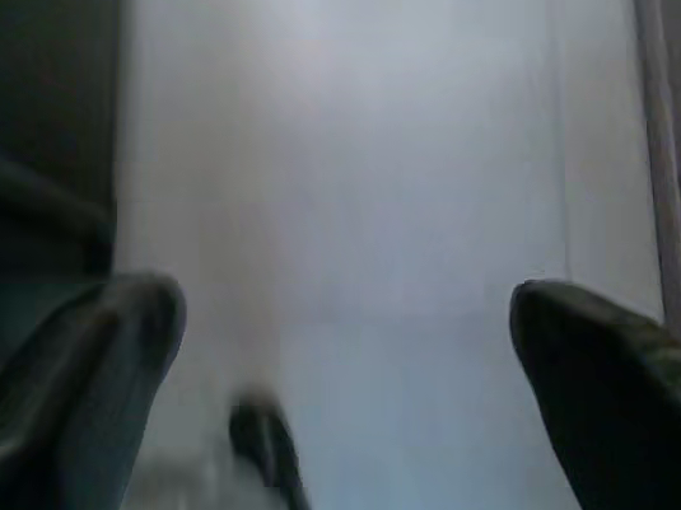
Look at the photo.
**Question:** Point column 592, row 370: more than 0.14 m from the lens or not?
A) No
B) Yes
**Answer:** A) No

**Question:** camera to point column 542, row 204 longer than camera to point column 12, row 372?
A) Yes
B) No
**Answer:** A) Yes

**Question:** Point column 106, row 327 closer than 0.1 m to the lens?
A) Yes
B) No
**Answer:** A) Yes

